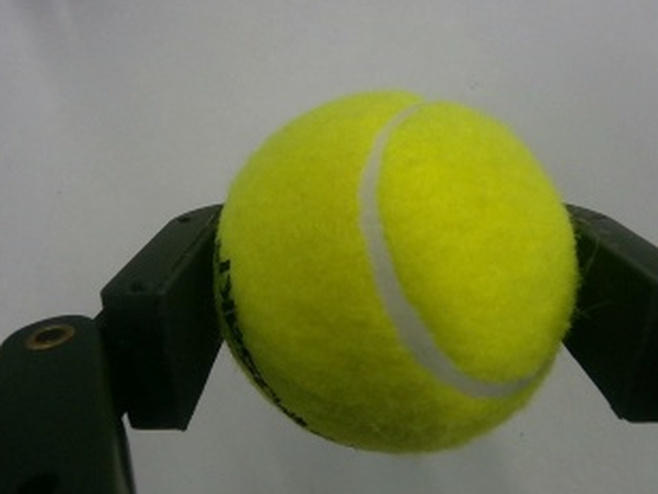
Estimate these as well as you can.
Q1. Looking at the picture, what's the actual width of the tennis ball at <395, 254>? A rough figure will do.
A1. 6 cm

